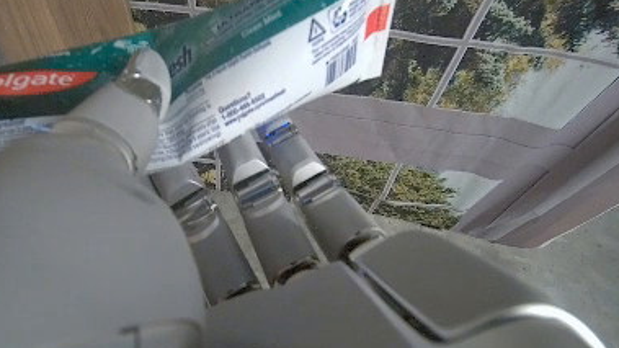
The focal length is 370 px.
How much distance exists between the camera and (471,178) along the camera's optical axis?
790 mm

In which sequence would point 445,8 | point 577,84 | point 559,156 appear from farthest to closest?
point 559,156, point 577,84, point 445,8

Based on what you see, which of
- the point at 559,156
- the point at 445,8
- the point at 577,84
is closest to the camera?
the point at 445,8

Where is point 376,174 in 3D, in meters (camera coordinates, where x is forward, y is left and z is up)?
(0.816, -0.131, -0.002)

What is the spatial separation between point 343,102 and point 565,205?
0.465 m

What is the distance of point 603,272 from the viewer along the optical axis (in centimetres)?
103.1

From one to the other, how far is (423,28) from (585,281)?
78.5 centimetres

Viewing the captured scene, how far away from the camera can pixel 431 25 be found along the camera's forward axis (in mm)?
546

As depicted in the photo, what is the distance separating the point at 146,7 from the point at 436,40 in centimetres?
43.1

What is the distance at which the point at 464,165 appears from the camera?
764 millimetres

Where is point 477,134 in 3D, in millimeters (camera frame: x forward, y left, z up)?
(692, -270, 57)

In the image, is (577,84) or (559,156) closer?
(577,84)

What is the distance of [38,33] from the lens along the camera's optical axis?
35.5cm

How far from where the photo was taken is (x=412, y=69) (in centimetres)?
60.2

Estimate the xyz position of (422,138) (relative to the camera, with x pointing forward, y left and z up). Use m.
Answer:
(0.714, -0.190, 0.056)

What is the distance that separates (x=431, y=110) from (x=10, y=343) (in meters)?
0.675

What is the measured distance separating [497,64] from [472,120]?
105 millimetres

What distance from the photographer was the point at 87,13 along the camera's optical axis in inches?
17.30

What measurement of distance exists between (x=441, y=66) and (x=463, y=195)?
1.084 feet

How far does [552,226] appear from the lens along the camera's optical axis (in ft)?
2.842

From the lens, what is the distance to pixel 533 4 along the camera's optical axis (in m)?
0.514
